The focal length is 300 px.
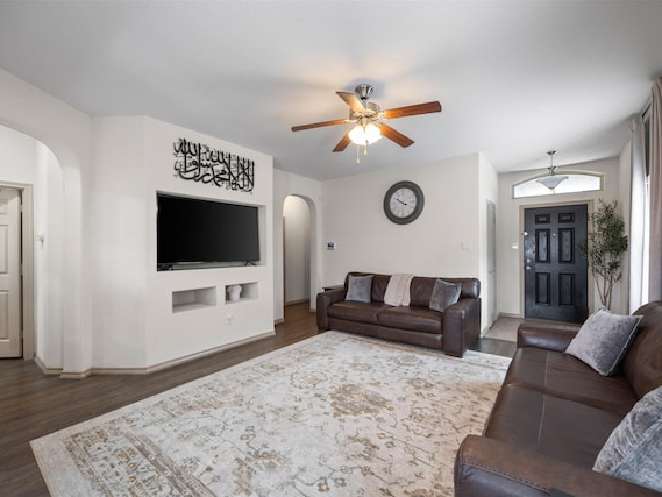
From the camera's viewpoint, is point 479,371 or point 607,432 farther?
point 479,371

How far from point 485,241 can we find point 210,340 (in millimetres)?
4175

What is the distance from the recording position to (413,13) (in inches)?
68.3

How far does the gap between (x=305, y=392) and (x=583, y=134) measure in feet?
14.2

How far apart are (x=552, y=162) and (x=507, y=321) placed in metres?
2.70

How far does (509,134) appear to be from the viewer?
3588 millimetres

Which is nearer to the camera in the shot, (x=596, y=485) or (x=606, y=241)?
(x=596, y=485)

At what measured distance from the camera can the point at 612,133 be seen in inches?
141

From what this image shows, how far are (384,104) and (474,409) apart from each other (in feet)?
8.95

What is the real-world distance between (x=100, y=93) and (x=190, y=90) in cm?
83

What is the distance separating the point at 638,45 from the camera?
2.04 meters

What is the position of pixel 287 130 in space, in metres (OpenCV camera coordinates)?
(-0.50, -1.36, 3.49)

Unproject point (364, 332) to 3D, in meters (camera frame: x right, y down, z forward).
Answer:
(0.48, 1.18, 4.22)

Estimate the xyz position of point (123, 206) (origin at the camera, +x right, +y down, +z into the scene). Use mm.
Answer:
(-2156, -434, 3130)

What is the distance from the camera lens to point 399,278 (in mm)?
4700

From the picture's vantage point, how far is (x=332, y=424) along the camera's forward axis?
7.06ft

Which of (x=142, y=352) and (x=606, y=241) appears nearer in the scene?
(x=142, y=352)

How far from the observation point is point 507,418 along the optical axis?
4.80 ft

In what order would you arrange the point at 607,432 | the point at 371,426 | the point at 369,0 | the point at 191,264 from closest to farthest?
the point at 607,432
the point at 369,0
the point at 371,426
the point at 191,264

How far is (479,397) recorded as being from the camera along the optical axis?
2536mm

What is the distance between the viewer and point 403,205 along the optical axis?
16.4 feet

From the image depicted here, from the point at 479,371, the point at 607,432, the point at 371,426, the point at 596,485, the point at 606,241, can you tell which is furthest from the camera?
the point at 606,241

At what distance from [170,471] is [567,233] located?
616cm
